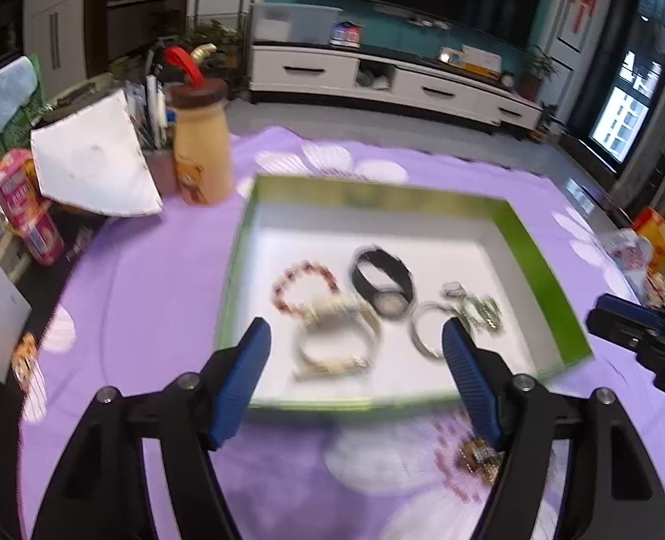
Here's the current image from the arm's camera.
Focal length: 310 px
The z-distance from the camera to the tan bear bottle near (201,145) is 28.3 cm.
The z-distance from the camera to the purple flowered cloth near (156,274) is 26.5 cm.
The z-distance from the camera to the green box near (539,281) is 24.9 cm.
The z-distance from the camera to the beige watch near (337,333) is 25.5 cm.
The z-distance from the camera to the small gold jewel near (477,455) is 18.8 cm.
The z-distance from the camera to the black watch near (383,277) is 30.0 cm.
